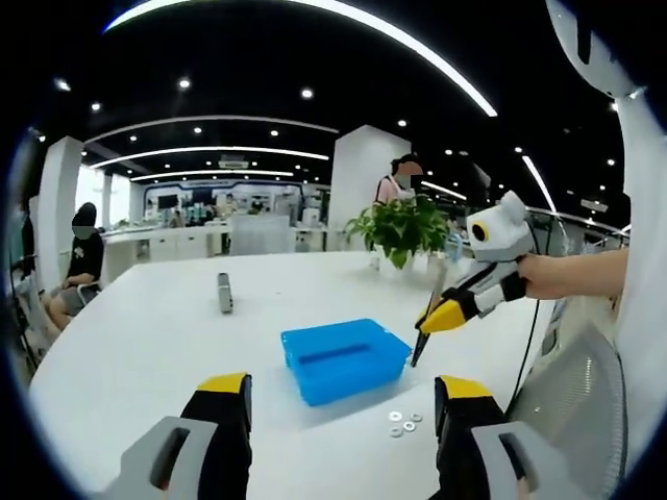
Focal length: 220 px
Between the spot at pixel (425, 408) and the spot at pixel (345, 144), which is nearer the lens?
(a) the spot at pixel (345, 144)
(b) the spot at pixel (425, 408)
(b)
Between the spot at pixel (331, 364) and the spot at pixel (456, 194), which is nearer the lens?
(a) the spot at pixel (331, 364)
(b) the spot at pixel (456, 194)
(a)
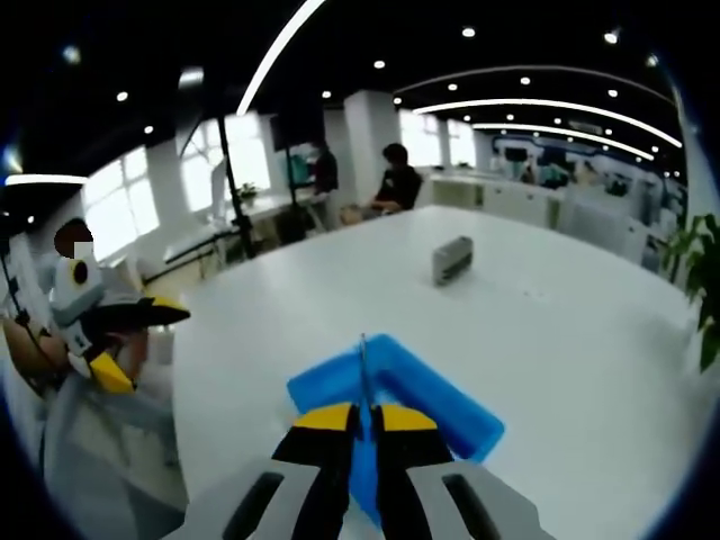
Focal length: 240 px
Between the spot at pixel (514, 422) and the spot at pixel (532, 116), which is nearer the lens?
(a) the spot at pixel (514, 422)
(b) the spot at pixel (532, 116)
(a)
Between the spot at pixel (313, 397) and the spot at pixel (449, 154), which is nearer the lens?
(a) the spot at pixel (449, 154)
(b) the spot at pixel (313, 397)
(b)
